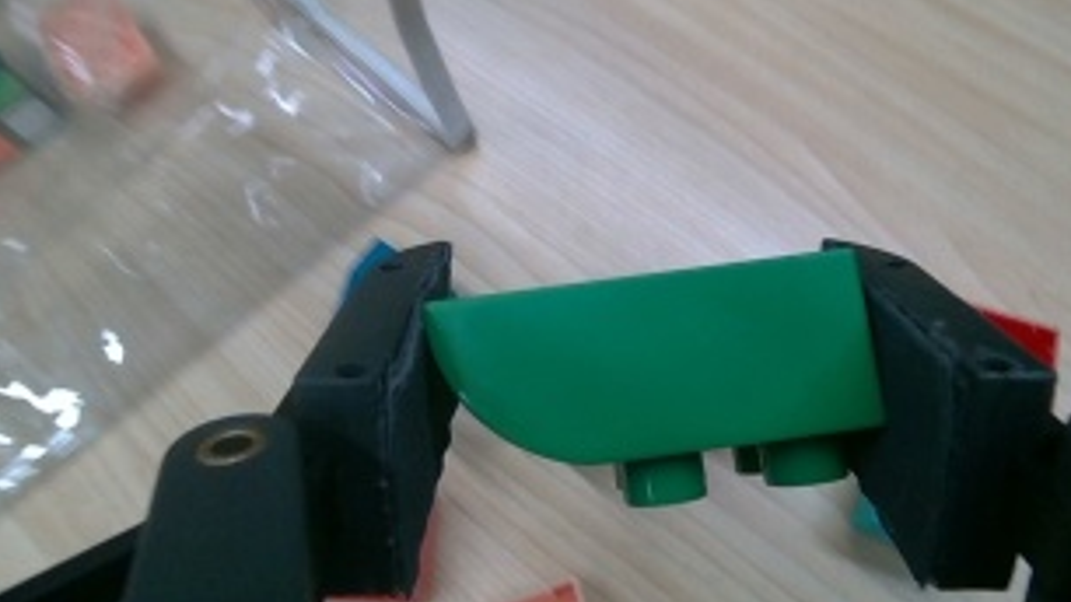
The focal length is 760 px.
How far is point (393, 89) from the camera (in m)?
0.29
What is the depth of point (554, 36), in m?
0.31
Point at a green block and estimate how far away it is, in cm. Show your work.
Position in the image: (635, 372)
Endpoints: (473, 410), (873, 360)
Apparent size = √((873 - 473)² + (410 - 360)²) = 403 px
True size ≈ 4.4 cm
Depth = focal length × true size / apparent size = 760 × 4.4 / 403 = 8.3 cm
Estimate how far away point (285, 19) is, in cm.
31.6
